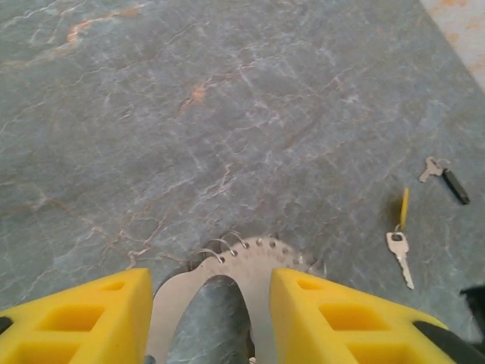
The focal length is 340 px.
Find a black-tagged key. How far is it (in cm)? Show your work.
Position in the image: (459, 191)
Edge pixels: (443, 170), (467, 203)
Apparent size = √((467 − 443)² + (203 − 170)²) = 41 px
Physical size ≈ 4.8 cm
Distance from the camera = focal length × physical size / apparent size = 340 × 4.8 / 41 = 39.8 cm
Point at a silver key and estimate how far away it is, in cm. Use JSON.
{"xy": [396, 239], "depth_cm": 32.9}
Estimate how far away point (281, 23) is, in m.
0.407
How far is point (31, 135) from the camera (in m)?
0.226
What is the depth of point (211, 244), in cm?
24.7
